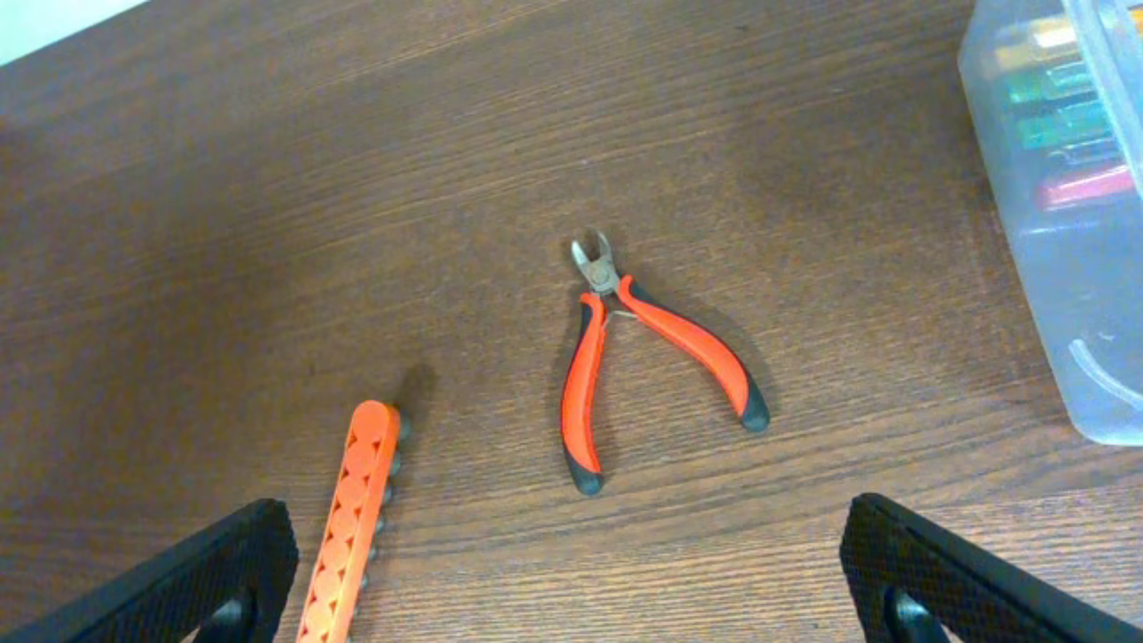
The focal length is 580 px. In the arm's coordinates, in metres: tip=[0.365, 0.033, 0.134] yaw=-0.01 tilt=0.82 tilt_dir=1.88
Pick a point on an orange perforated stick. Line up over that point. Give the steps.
Orange perforated stick: pixel (370, 461)
Where the gripper would land: (685, 517)
Error right in the image ≈ -0.130 m
Error up in the image ≈ 0.022 m
Image right, in the arm's axes = (cos(yaw), sin(yaw)) = (cos(-0.01), sin(-0.01)) = (1.000, -0.010)
Image up, in the arm's axes = (-sin(yaw), cos(yaw)) = (0.010, 1.000)
Move = error right * image right + error up * image up = -0.130 * (1.000, -0.010) + 0.022 * (0.010, 1.000) = (-0.130, 0.023) m
New position = tip + move = (0.365, 0.033) + (-0.130, 0.023) = (0.235, 0.056) m
Distance to move = sqrt((-0.130)^2 + 0.023^2) = 0.132 m
Lined up before the move (within 0.02 m)? 0.132 >= 0.02, so no
